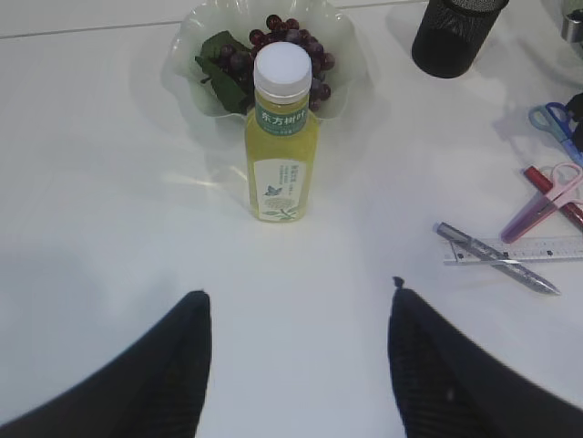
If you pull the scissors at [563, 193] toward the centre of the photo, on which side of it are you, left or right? left
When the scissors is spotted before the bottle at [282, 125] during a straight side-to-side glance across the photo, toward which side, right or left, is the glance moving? left
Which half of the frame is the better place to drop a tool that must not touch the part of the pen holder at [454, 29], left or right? left
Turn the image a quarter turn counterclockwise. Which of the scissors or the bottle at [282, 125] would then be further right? the scissors
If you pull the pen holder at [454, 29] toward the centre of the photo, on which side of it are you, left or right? left
